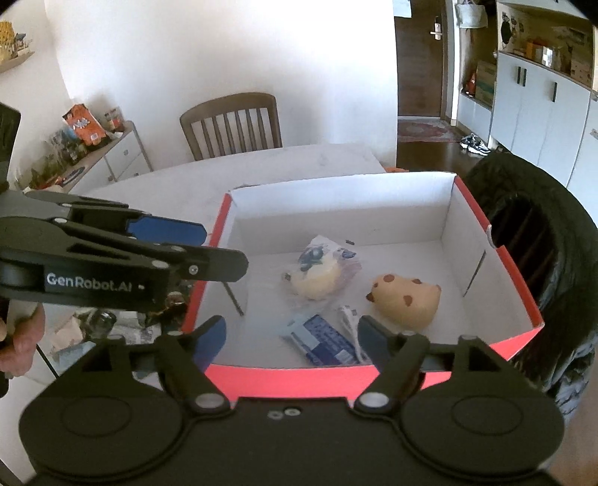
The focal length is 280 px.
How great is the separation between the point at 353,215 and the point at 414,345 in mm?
249

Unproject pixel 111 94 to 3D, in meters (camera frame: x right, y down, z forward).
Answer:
(-0.863, -0.763, 0.928)

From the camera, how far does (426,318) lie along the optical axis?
0.768 ft

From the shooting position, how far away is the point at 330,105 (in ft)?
3.519

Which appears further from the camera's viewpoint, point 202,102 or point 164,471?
point 202,102

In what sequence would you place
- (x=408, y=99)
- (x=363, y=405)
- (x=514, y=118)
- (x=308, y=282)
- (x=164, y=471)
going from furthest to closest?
(x=408, y=99)
(x=514, y=118)
(x=308, y=282)
(x=363, y=405)
(x=164, y=471)

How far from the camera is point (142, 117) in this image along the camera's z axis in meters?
1.049

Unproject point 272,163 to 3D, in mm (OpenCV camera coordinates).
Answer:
(-45, -190, 550)

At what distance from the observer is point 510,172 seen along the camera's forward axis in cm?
42.3

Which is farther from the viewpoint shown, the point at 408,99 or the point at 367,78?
the point at 408,99

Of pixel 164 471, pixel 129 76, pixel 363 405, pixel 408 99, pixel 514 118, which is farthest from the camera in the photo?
pixel 408 99

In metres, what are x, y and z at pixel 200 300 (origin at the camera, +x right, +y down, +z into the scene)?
(-0.073, 0.034, 0.207)

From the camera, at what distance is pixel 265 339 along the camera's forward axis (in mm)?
281

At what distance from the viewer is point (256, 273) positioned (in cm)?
34.4

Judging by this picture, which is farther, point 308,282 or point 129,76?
point 129,76

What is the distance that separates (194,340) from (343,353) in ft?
0.593

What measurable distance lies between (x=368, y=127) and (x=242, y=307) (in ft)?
3.717

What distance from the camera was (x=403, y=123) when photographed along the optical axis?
235.4 cm

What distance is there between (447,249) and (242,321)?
26.5 centimetres

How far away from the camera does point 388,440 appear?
0.043 metres

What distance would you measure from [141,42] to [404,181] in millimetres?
1237

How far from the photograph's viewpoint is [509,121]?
56.28 inches

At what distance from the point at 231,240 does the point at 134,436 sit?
0.256 m
